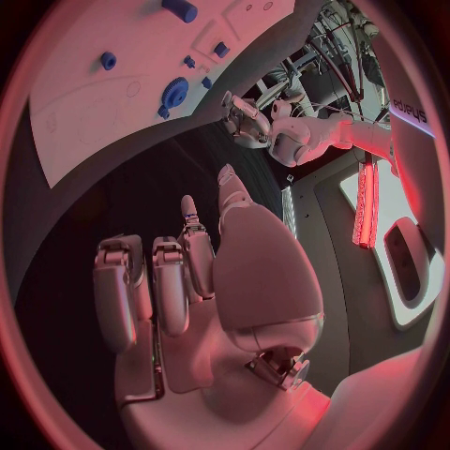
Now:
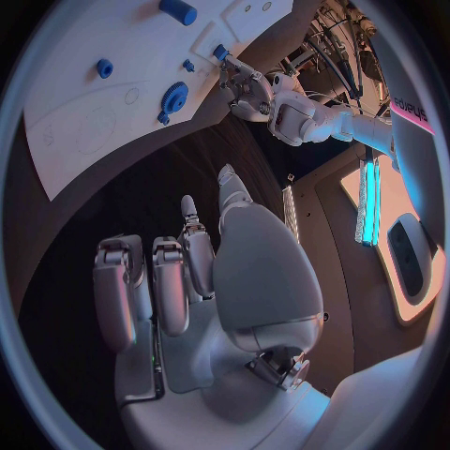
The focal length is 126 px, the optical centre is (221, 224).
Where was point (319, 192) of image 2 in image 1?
[318, 194]
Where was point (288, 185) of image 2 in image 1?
[287, 185]
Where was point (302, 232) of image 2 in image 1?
[300, 233]
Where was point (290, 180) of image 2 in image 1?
[289, 181]
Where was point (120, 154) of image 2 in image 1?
[120, 146]
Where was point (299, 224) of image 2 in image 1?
[298, 225]
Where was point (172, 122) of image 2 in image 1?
[172, 116]
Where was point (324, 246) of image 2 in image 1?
[322, 247]
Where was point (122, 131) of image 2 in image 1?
[123, 123]
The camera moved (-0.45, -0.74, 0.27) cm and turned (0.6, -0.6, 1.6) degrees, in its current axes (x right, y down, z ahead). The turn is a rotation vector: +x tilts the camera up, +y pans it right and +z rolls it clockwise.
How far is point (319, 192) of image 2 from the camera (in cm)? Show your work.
Match in image 1: (318, 194)
Lens distortion: too large to triangulate
Depth by eye ≈ 192.2 cm
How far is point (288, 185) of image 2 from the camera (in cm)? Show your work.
Match in image 1: (287, 185)
Lens distortion: too large to triangulate
Depth by eye ≈ 278.1 cm
